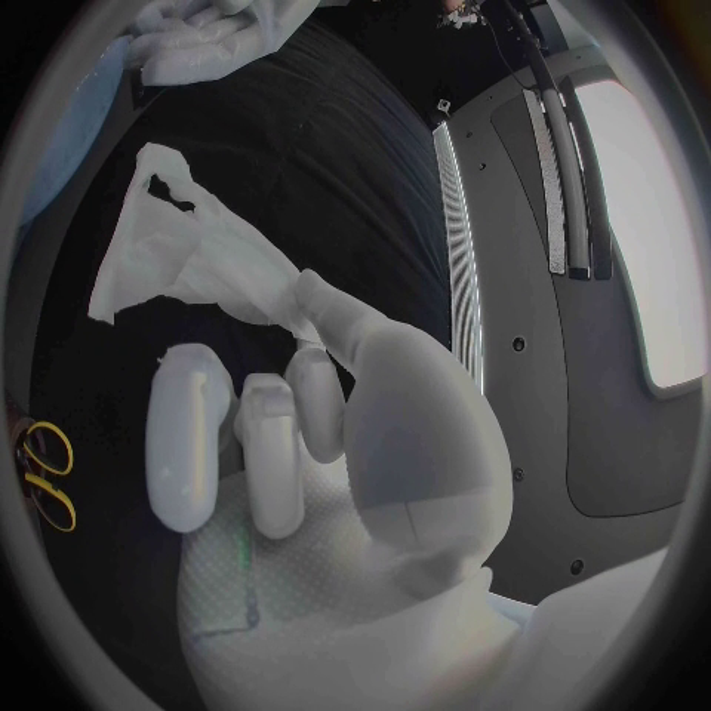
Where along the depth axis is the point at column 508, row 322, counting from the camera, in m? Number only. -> 1.099
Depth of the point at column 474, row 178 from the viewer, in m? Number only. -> 1.376
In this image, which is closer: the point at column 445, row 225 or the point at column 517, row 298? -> point at column 517, row 298
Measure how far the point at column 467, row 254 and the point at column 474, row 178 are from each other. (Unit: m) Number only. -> 0.698
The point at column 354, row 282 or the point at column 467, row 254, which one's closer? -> point at column 354, row 282
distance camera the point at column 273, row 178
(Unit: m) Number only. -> 0.604
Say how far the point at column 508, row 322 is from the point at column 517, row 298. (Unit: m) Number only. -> 0.151
